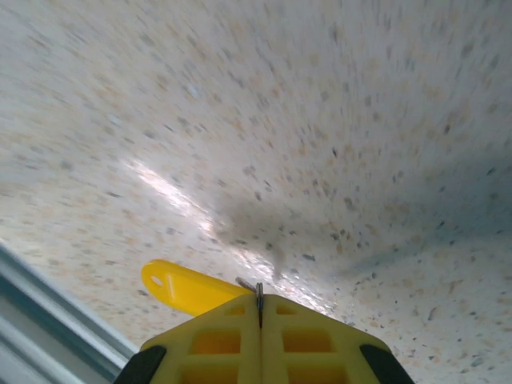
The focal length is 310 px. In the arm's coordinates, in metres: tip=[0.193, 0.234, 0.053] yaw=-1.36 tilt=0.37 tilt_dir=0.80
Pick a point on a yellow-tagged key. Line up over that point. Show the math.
Yellow-tagged key: pixel (180, 286)
Where the gripper would land: (282, 258)
Gap right in the image ~ -0.042 m
Gap up in the image ~ -0.011 m
Image right, in the arm's axes = (cos(yaw), sin(yaw)) = (cos(-1.36), sin(-1.36)) = (0.209, -0.978)
Image up, in the arm's axes = (-sin(yaw), cos(yaw)) = (0.978, 0.209)
Move = gap right * image right + gap up * image up = -0.042 * (0.209, -0.978) + (-0.011) * (0.978, 0.209) = (-0.020, 0.039) m
Target = tip + move = (0.193, 0.234) + (-0.020, 0.039) = (0.173, 0.273) m
Distance to move = sqrt((-0.020)**2 + 0.039**2) = 0.044 m
Already lined up (within 0.02 m)? 0.044 >= 0.02, so no
